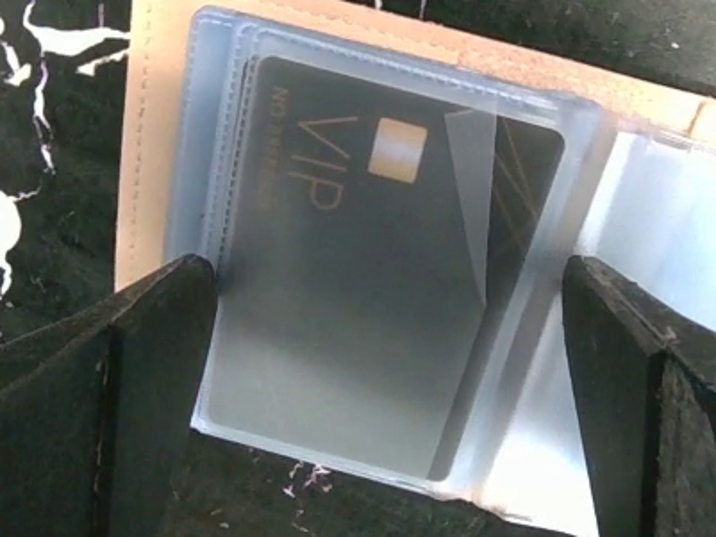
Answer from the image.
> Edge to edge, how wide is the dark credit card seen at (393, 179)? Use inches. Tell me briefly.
2.2 inches wide.
